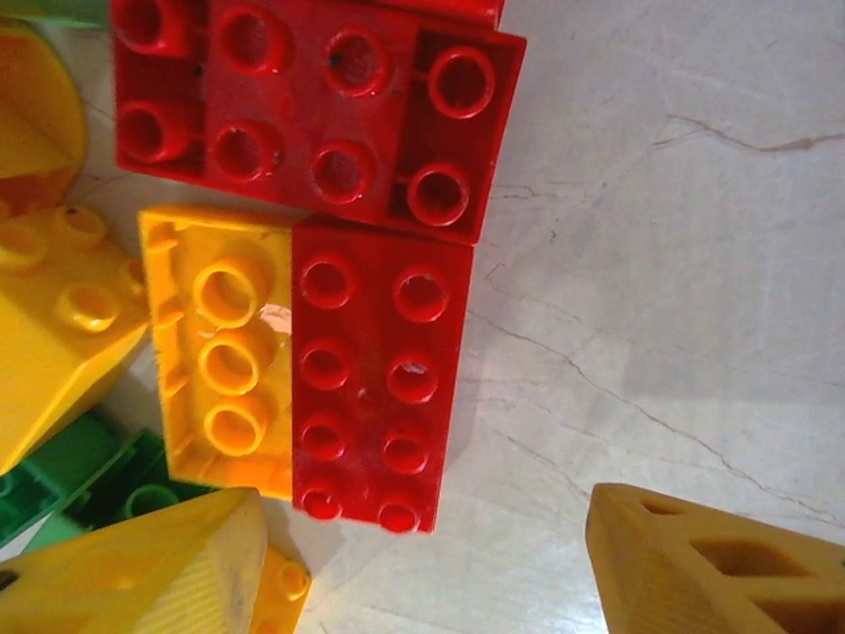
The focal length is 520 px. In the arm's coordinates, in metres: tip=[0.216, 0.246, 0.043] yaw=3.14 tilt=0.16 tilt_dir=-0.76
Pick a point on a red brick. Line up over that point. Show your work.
Red brick: pixel (376, 383)
Spot straight below the gripper: (430, 478)
Error right in the picture: about -0.010 m
Error up in the picture: about 0.021 m
Picture right, in the arm's axes = (cos(yaw), sin(yaw)) = (cos(3.14), sin(3.14)) = (-1.000, 0.002)
Picture up, in the arm's axes = (-sin(yaw), cos(yaw)) = (-0.002, -1.000)
Move = error right * picture right + error up * picture up = -0.010 * (-1.000, 0.002) + 0.021 * (-0.002, -1.000) = (0.010, -0.021) m
New position = tip + move = (0.216, 0.246) + (0.010, -0.021) = (0.226, 0.225) m
Distance to move = sqrt(0.010^2 + (-0.021)^2) = 0.023 m
Lined up to begin with (within 0.02 m)? 0.023 >= 0.02, so no
